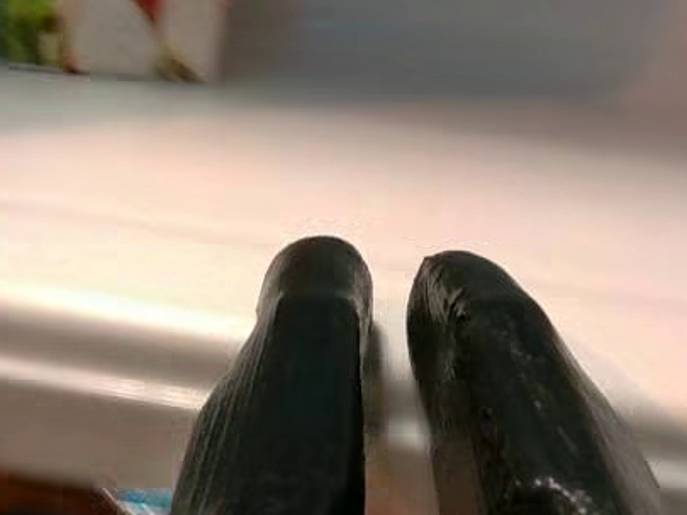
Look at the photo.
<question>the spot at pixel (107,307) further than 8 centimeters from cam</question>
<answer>Yes.</answer>
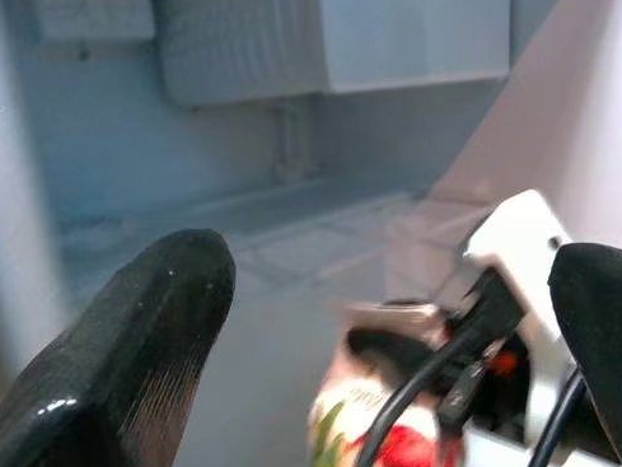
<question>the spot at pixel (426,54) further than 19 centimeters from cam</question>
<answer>Yes.</answer>
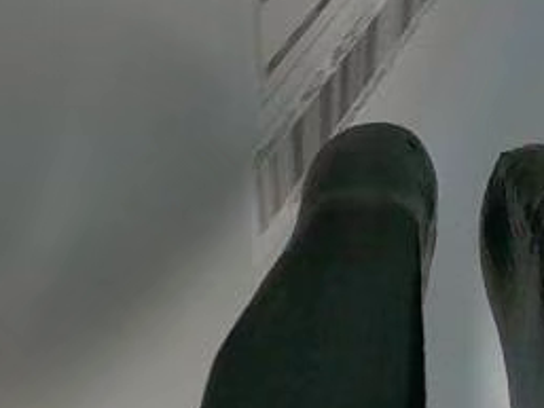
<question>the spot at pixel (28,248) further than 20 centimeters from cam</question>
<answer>No.</answer>
